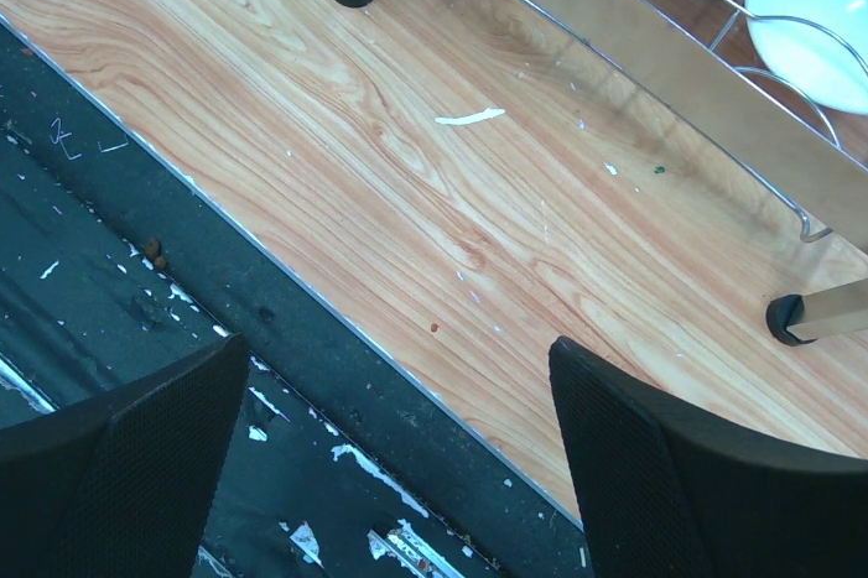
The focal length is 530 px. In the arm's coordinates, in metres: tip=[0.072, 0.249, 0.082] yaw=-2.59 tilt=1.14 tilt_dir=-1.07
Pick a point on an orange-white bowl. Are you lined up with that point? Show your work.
Orange-white bowl: at (852, 40)
Spot straight below the gripper: (384, 375)
Error right in the image ≈ 0.193 m
Error up in the image ≈ 0.137 m
Image right, in the arm's axes = (cos(yaw), sin(yaw)) = (cos(-2.59), sin(-2.59)) = (-0.852, -0.524)
Image up, in the arm's axes = (-sin(yaw), cos(yaw)) = (0.524, -0.852)
Move = error right · image right + error up · image up = 0.193 · (-0.852, -0.524) + 0.137 · (0.524, -0.852) = (-0.093, -0.218) m
New position = tip + move = (0.072, 0.249) + (-0.093, -0.218) = (-0.021, 0.031) m
Length of the move = √((-0.093)² + (-0.218)²) = 0.237 m
Lined up (within 0.02 m)? 0.237 ≥ 0.02, so no
